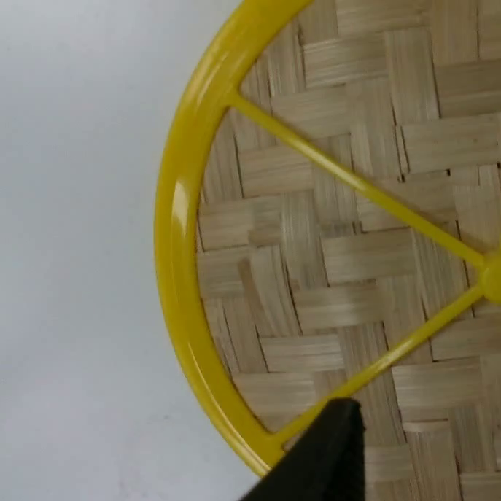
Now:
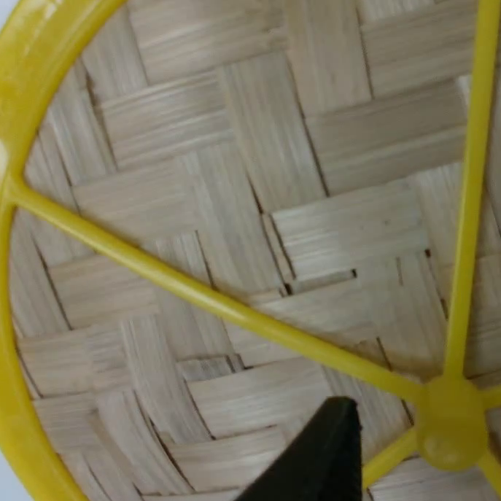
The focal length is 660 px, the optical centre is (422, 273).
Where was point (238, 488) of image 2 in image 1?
[335, 331]
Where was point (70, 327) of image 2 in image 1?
[243, 197]
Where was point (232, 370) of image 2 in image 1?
[354, 232]
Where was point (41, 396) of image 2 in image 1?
[204, 250]
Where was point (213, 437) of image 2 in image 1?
[328, 284]
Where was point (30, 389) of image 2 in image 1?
[198, 243]
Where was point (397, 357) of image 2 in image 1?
[468, 237]
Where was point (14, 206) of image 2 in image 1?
[227, 107]
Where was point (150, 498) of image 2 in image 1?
[265, 339]
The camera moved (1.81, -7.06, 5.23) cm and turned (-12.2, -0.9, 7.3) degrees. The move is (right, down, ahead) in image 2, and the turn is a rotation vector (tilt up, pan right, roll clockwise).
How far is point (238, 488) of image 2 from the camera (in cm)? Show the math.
Match in image 1: (335, 331)
Lens distortion: small
With the camera's turn undone = (335, 331) rotated by (12.2, 0.9, -7.3) degrees = (344, 200)
Shift in y = 200 − 488 = -288 px
Pixels from centre = 200 − 273 = -73 px
Depth = (focal length × move down − pixels from centre × move ahead) / shift = (660 × (-7.06) − (-73) × 5.23) / (-288) = (-4659.6 − (-381.79)) / (-288) = -4277.81 / (-288) = 14.9 cm
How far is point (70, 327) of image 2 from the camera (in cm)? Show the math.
Match in image 1: (243, 197)
Lens distortion: small
With the camera's turn undone = (243, 197) rotated by (12.2, 0.9, -7.3) degrees = (229, 74)
Shift in y = 74 − 327 = -253 px
Pixels from centre = 74 − 273 = -199 px
Depth = (focal length × move down − pixels from centre × move ahead) / shift = (660 × (-7.06) − (-199) × 5.23) / (-253) = (-4659.6 − (-1040.77)) / (-253) = -3618.83 / (-253) = 14.3 cm
